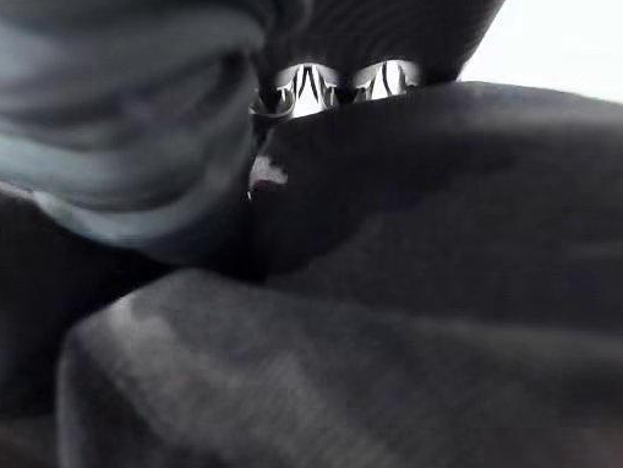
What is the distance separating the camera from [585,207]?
0.268ft

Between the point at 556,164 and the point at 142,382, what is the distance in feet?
0.32

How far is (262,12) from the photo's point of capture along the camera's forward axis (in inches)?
2.55

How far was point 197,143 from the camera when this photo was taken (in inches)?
2.81

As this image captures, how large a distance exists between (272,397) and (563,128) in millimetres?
89

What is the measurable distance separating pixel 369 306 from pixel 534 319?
3.0 centimetres

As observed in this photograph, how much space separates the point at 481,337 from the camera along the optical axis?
66 millimetres

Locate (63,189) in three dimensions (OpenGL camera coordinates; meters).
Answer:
(-0.043, 0.008, -0.068)

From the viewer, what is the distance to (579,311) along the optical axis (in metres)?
0.07

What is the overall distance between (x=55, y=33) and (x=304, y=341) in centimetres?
9.1

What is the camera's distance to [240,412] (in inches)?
2.45

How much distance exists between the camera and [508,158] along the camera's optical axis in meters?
0.09

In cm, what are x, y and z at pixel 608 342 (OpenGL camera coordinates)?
(5.1, -1.9, -6.5)

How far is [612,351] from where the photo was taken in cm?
6.4

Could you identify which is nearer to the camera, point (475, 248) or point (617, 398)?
point (617, 398)

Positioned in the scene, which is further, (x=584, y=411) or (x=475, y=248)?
(x=475, y=248)

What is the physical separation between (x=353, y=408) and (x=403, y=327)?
17 millimetres

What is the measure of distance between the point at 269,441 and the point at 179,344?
2.4 centimetres

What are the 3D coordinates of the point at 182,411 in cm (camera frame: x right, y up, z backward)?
(-2.2, -3.1, -6.4)

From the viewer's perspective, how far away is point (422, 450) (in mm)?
55
